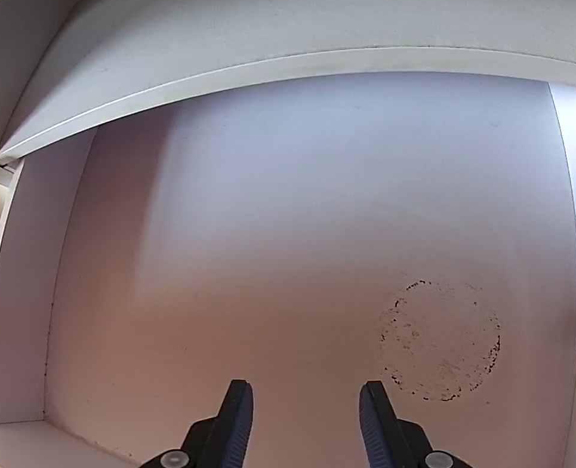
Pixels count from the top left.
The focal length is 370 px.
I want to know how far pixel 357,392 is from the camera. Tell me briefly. The depth is 19.4 centimetres.
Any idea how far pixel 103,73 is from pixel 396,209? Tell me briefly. I'd say 21.8 centimetres.
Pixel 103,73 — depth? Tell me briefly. Roughly 21.6 centimetres.
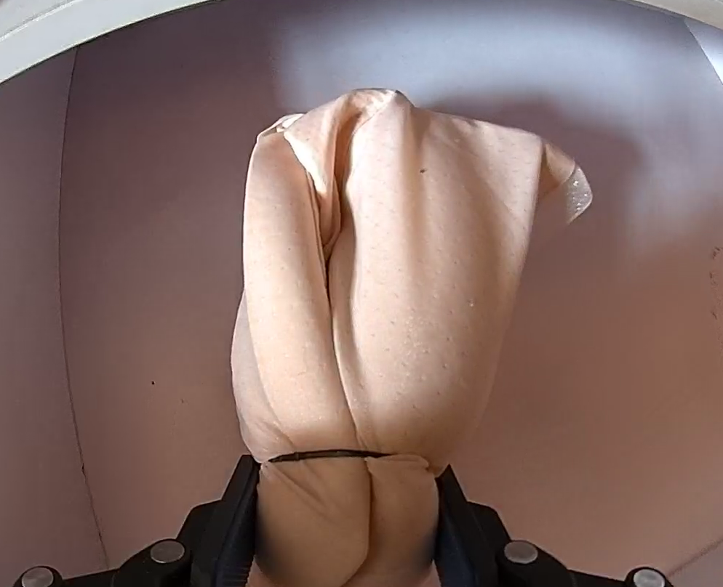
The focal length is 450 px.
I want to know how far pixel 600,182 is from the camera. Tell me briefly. The depth is 18.0 centimetres.
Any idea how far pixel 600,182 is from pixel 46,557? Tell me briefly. I'd say 28.9 centimetres.
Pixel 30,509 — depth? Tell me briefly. Roughly 12.8 centimetres.
